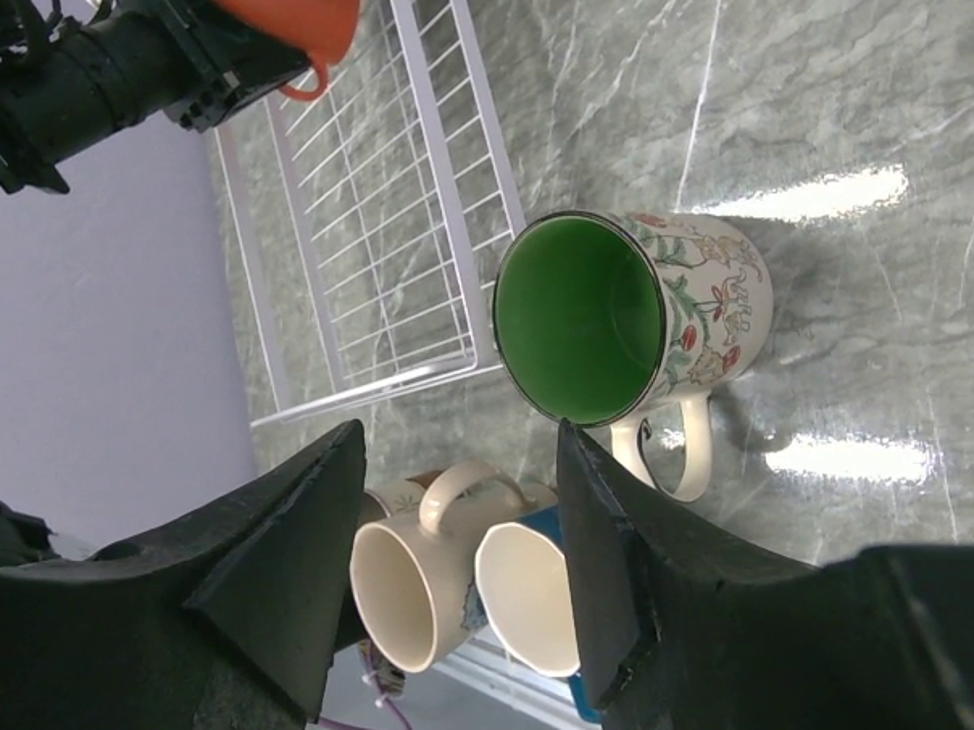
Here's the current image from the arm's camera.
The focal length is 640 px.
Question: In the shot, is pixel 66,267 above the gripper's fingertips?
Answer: yes

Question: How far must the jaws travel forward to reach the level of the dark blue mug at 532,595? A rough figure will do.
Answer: 43 millimetres

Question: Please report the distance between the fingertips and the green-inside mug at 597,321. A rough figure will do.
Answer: 250 millimetres

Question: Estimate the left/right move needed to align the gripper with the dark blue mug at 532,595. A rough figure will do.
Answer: right by 34 millimetres

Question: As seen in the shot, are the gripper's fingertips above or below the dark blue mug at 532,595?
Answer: above

